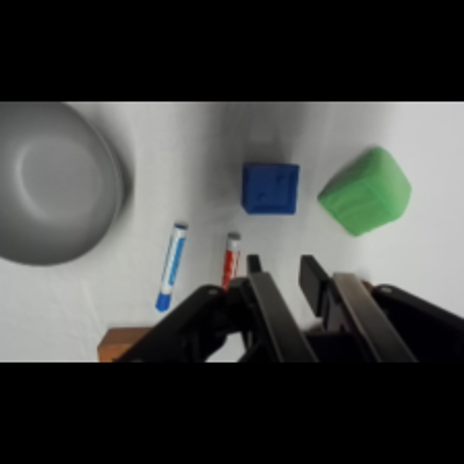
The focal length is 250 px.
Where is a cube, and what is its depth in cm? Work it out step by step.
Pixel: (270, 189)
Endpoints: (243, 188), (297, 188)
Size in the image = 297 − 243 = 54 px
Actual size ≈ 6.1 cm
Distance = focal length × actual size ÷ size in the image = 250 × 6.1 ÷ 54 = 28.2 cm
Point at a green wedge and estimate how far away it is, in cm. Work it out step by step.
Pixel: (365, 191)
Endpoints: (345, 165), (387, 222)
Size in the image = √((387 − 345)² + (222 − 165)²) = 71 px
Actual size ≈ 9.1 cm
Distance = focal length × actual size ÷ size in the image = 250 × 9.1 ÷ 71 = 32.0 cm
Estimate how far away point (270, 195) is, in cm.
28.6
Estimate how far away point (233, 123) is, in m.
0.31
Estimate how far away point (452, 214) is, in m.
0.36
